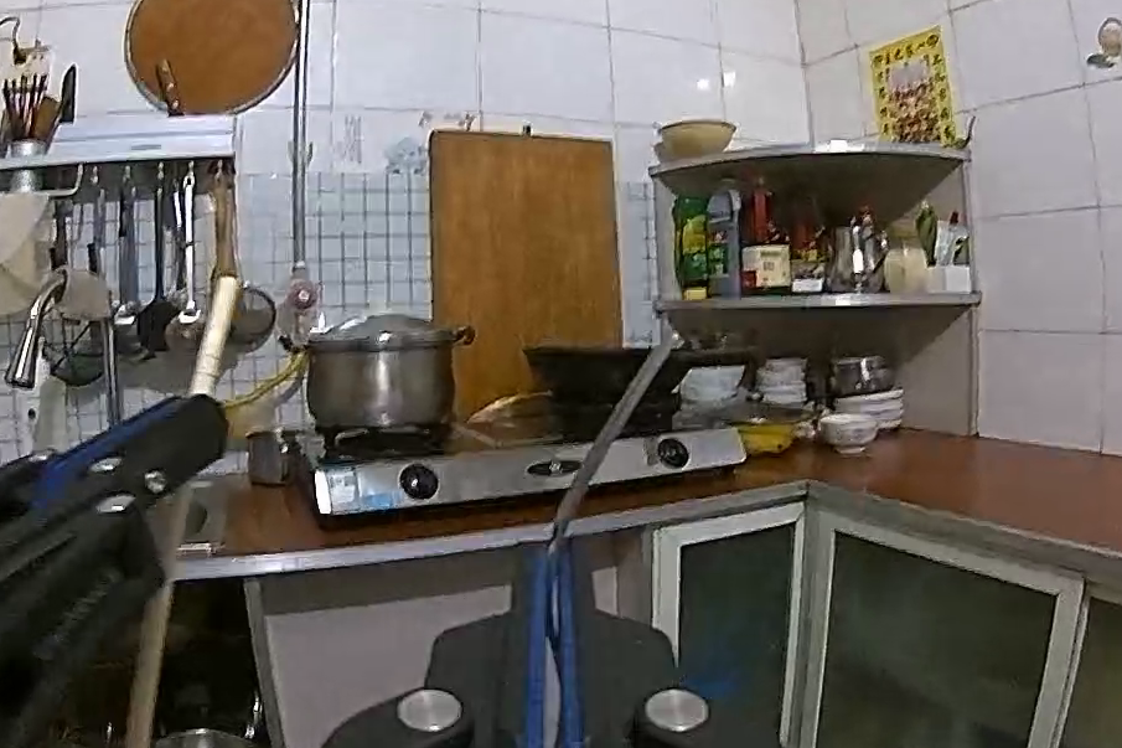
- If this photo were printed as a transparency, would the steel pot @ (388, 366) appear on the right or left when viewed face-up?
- left
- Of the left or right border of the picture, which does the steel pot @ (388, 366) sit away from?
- right
